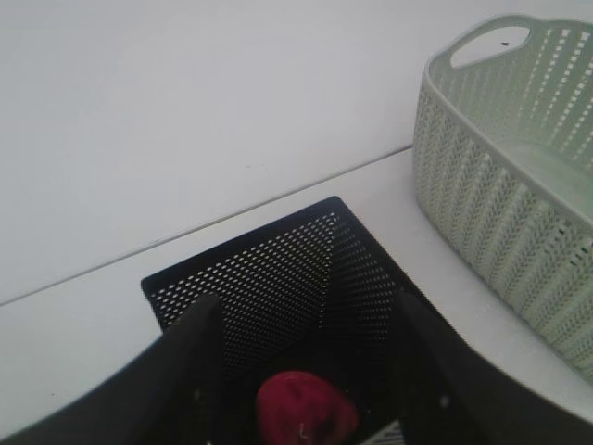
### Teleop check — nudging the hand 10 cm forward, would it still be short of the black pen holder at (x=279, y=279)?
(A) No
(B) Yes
A

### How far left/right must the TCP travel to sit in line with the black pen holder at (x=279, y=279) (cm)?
Left 1.0 cm

